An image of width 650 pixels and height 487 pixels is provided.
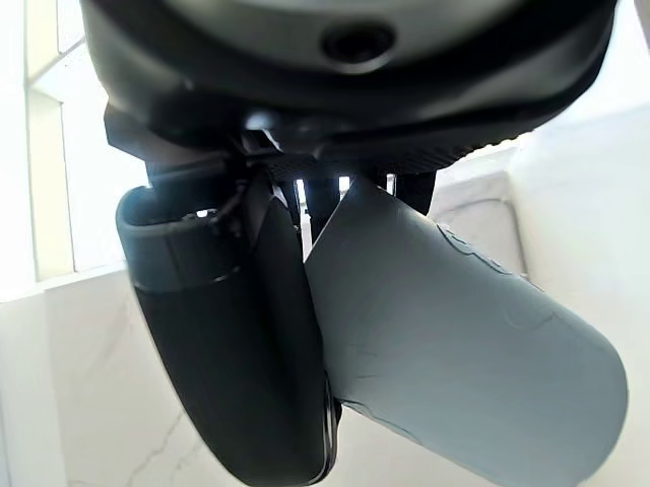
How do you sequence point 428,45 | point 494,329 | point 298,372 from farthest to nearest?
point 494,329
point 298,372
point 428,45

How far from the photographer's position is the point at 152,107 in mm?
49

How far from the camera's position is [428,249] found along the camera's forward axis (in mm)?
101

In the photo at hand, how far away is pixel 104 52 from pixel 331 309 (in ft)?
0.25

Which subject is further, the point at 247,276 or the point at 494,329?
the point at 494,329

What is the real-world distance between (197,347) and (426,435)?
73 millimetres

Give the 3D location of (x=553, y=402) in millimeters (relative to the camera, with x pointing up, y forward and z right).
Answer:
(-47, 97, 72)

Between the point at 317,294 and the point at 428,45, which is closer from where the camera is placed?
the point at 428,45

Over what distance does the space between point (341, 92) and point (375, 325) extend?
0.224 ft

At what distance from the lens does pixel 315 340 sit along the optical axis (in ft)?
0.28

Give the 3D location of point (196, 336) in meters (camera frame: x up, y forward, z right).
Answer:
(-0.017, 0.063, -0.026)

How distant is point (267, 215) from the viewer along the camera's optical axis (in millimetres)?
66

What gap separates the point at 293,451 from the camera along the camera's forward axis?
77 millimetres

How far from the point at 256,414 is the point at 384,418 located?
0.04m

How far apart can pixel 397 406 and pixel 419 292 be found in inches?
1.39

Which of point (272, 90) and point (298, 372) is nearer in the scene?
point (272, 90)

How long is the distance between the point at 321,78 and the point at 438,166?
41mm

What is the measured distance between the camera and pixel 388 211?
0.10 meters

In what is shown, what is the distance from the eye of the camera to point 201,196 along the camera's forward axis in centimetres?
6.0

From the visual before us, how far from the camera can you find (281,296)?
0.07 meters

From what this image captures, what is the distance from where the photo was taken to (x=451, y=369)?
0.10 m

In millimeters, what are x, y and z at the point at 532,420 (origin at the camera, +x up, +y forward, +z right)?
(-51, 95, 65)

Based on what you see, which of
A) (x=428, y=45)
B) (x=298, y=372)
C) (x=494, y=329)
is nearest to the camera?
(x=428, y=45)
